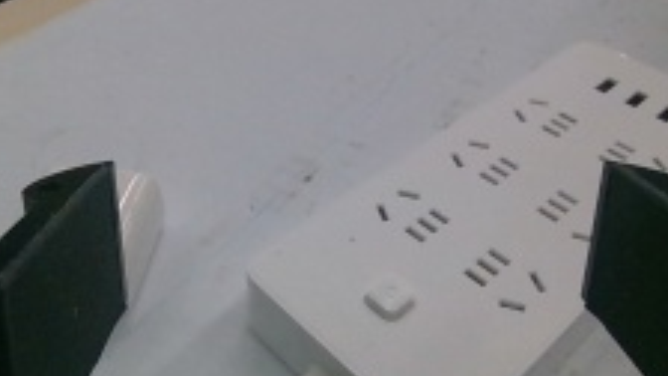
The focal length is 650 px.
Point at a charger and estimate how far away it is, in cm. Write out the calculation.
Pixel: (141, 228)
Opposite edges: (141, 174), (141, 287)
Size in the image = 287 - 174 = 113 px
Physical size ~ 4.3 cm
Depth = focal length * physical size / size in the image = 650 * 4.3 / 113 = 24.7 cm
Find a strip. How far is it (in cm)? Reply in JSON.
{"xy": [499, 240], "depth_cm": 21.9}
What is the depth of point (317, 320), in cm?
19.5
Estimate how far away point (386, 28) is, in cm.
38.2
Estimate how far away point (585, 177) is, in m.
0.24
